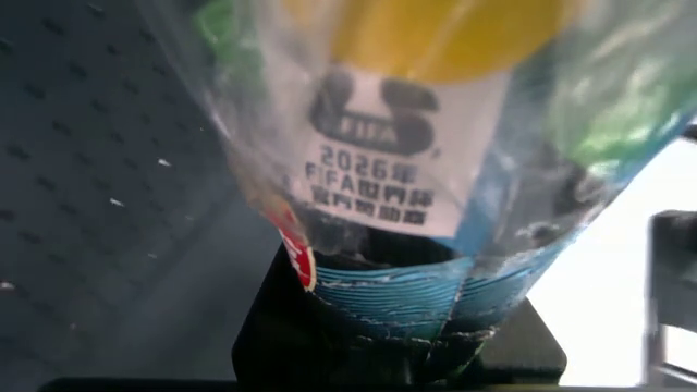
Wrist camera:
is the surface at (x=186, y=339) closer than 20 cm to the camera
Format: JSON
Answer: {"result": false}
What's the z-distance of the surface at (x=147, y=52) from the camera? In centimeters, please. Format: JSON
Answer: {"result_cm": 23.4}
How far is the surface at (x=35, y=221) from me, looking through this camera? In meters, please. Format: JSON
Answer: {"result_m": 0.211}
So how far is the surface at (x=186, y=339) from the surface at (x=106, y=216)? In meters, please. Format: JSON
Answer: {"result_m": 0.116}
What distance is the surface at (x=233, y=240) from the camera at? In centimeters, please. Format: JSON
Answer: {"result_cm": 35.2}
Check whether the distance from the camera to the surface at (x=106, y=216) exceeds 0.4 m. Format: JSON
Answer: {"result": false}
